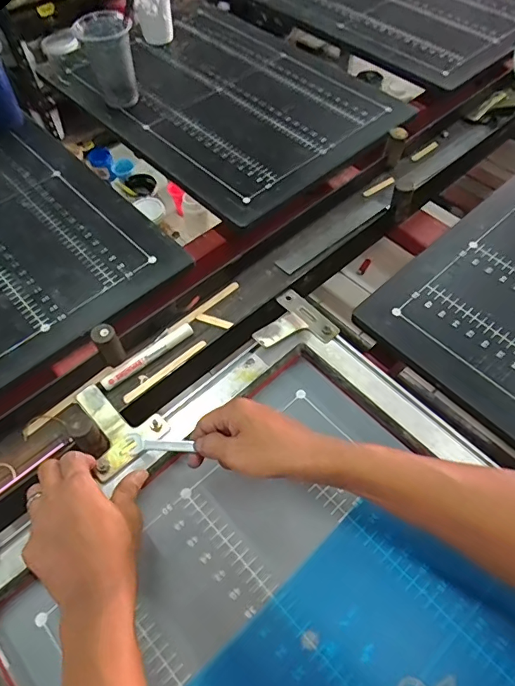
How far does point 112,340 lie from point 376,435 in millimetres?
300

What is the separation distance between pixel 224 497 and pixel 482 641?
25.3cm

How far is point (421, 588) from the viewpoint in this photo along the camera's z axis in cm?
40.6

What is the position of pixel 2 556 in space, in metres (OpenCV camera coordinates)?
(-0.226, 0.189, 0.414)

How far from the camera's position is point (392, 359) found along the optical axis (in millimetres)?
564

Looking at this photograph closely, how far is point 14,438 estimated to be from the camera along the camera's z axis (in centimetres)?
49.9

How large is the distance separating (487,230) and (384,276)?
116.0 cm

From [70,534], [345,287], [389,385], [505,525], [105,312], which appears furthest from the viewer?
[345,287]

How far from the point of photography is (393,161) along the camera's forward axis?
706 mm

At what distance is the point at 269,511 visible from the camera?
449mm

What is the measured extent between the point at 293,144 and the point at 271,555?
0.63m

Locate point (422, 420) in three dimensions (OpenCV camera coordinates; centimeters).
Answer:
(16.5, 7.7, 46.6)

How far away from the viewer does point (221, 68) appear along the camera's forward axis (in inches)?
36.42

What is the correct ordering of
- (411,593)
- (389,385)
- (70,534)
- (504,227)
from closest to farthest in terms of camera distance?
(70,534) < (411,593) < (389,385) < (504,227)

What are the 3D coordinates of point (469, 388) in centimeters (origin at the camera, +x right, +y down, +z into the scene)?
(23.4, 5.1, 51.5)

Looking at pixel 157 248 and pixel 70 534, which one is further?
pixel 157 248

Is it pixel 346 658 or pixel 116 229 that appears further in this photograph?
pixel 116 229

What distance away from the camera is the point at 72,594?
32.6 centimetres

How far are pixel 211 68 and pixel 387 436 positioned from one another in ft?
2.60

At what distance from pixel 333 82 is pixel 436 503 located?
80.0 centimetres

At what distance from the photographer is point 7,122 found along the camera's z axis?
0.80 meters

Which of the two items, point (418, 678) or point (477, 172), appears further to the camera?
point (477, 172)

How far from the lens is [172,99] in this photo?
34.32 inches
